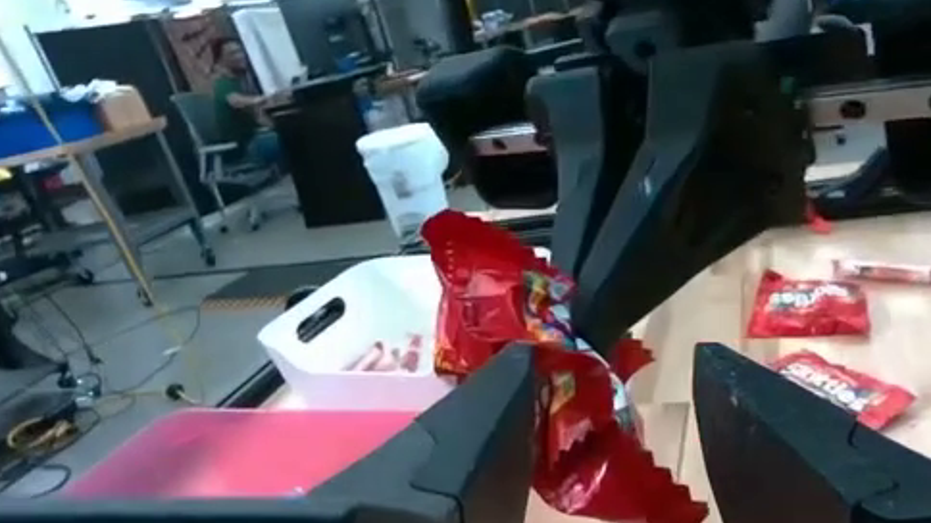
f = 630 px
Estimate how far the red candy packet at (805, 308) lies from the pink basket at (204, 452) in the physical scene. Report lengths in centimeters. 41.9 centimeters
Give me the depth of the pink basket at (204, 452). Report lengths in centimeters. 40.0 centimeters
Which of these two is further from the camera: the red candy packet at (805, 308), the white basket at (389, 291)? the white basket
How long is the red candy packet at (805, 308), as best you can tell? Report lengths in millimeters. 76 millimeters
